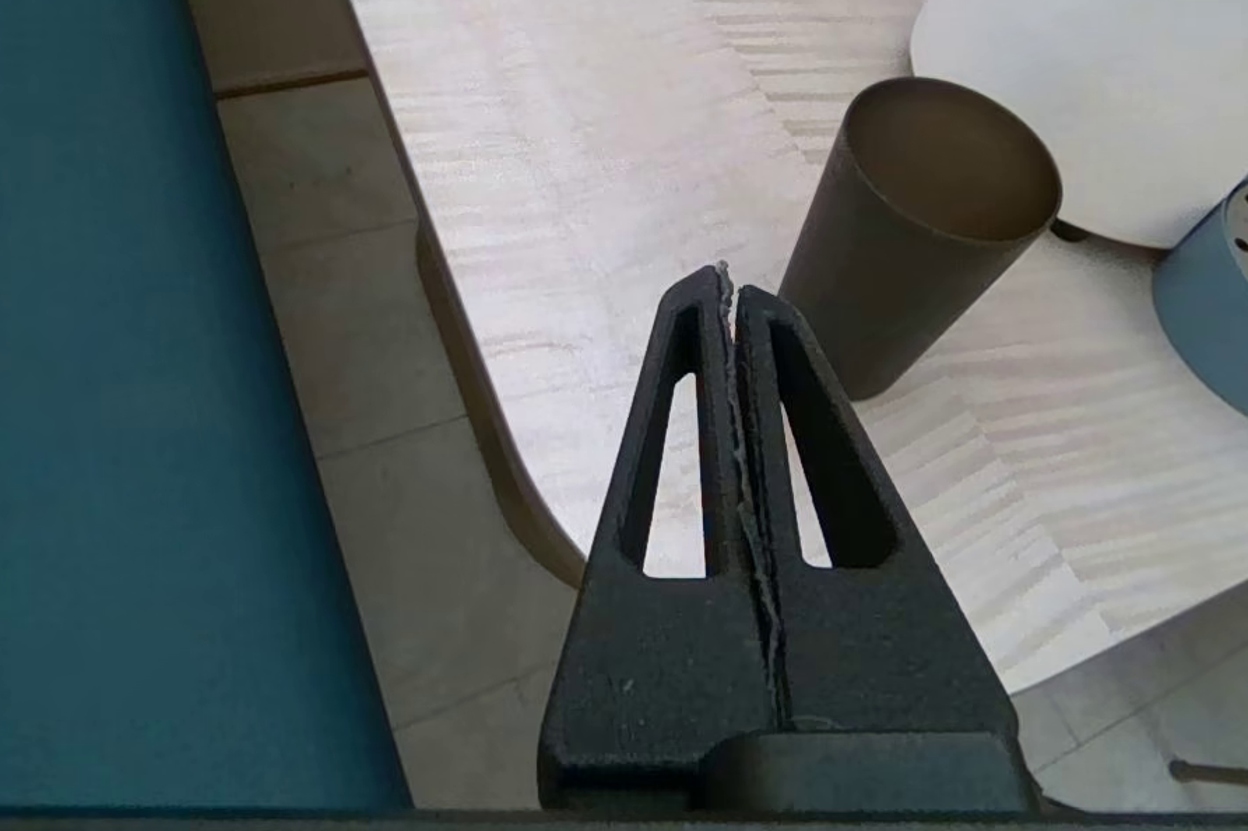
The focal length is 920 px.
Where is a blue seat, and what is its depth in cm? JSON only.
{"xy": [51, 612], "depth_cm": 56.8}
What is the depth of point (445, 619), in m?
1.085
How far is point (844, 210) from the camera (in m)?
0.310
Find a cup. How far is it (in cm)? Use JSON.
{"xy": [938, 190], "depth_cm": 34.7}
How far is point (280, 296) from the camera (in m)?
1.280
